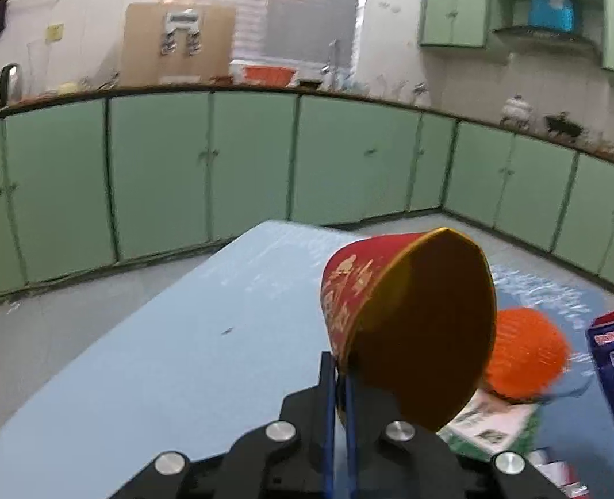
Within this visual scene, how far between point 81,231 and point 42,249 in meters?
0.20

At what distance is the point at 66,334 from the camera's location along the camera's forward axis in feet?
3.35

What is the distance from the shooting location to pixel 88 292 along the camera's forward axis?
1.27 metres

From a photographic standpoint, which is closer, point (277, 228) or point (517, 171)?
point (277, 228)

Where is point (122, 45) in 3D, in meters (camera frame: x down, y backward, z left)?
(-0.921, -1.228, 0.840)

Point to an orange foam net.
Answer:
[526, 354]

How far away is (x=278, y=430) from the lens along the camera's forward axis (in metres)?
0.07

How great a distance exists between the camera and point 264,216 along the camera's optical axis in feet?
5.74

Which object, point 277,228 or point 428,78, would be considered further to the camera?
point 428,78

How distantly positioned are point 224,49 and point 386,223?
56.69 inches

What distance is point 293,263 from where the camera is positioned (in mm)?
445

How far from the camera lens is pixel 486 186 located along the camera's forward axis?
2.25 meters

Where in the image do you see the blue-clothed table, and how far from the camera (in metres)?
(135, 360), 0.263 metres

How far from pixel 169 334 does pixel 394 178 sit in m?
2.07

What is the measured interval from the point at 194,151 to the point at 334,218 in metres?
0.90

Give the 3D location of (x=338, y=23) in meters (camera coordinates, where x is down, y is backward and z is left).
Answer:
(-1.582, -2.102, -0.179)

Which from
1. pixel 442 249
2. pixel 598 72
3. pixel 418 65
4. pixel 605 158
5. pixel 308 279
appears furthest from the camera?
pixel 418 65

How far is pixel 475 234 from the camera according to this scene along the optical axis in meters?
2.25

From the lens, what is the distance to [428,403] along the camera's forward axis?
0.417 feet
